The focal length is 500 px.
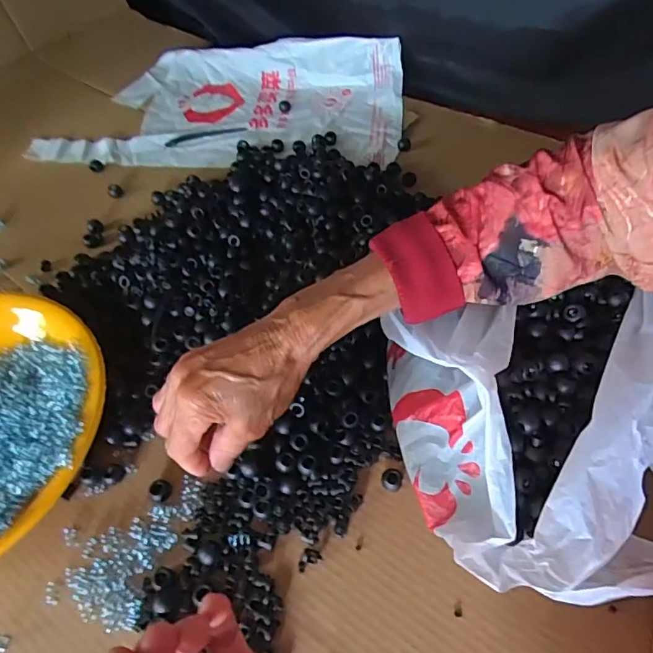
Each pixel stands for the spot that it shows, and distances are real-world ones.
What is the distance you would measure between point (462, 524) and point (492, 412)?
76mm

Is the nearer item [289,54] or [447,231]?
[447,231]

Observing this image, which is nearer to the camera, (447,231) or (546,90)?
(447,231)

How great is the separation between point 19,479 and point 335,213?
0.34 metres

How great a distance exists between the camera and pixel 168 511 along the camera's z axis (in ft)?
1.17

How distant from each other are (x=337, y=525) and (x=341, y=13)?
0.64 metres

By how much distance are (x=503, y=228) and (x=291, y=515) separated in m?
0.24

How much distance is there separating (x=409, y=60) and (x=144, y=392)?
541mm

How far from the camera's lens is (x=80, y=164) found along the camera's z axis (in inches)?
24.00

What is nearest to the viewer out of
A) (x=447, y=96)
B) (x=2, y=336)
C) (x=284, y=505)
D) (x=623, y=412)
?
(x=623, y=412)

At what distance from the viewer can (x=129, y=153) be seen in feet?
2.01

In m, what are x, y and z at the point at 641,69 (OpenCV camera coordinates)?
(0.320, -0.261, 0.505)

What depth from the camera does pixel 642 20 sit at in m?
0.47

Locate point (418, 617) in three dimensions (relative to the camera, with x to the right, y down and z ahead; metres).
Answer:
(0.058, 0.182, 0.311)

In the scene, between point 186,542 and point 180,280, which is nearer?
point 186,542

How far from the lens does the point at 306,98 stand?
2.191 ft

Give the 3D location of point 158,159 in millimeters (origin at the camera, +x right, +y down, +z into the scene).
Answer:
(-205, -204, 608)

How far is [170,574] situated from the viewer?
13.00 inches

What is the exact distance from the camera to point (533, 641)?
0.30 meters

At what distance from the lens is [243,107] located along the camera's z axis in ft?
2.20

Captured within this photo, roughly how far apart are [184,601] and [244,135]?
1.704 ft

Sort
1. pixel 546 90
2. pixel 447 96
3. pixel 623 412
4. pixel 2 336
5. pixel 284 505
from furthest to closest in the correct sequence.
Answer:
pixel 447 96 > pixel 546 90 > pixel 2 336 > pixel 284 505 > pixel 623 412

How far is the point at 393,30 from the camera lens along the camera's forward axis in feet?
2.10
